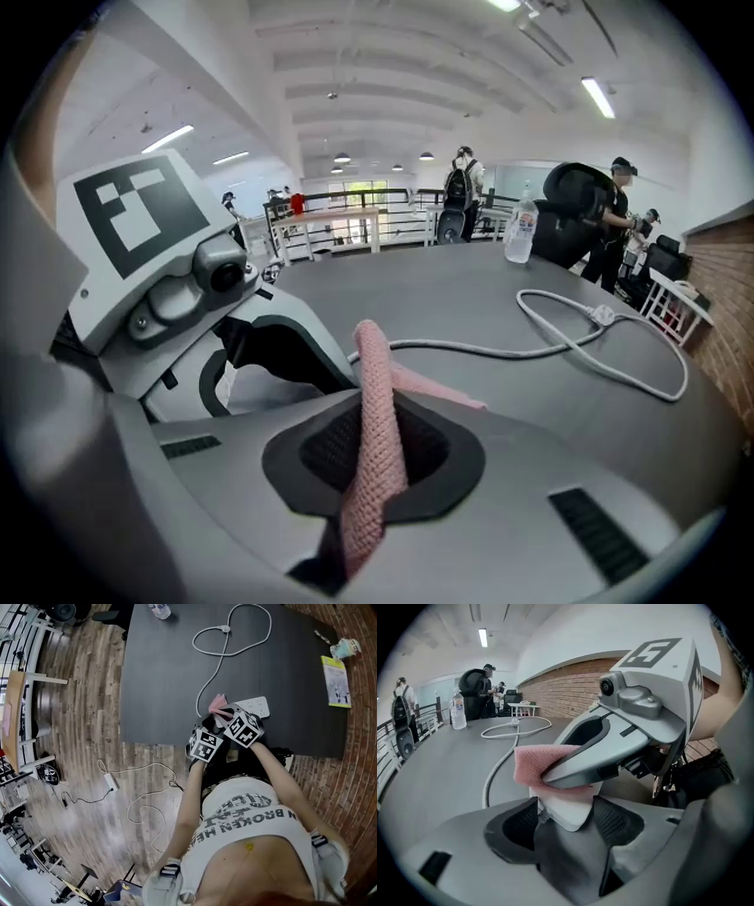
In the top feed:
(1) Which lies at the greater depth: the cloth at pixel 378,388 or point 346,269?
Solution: Point 346,269
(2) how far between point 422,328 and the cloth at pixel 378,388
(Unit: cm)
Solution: 15.4 cm
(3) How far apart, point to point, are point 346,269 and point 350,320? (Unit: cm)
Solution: 19.8 cm
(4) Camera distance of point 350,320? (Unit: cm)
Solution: 25.4 cm
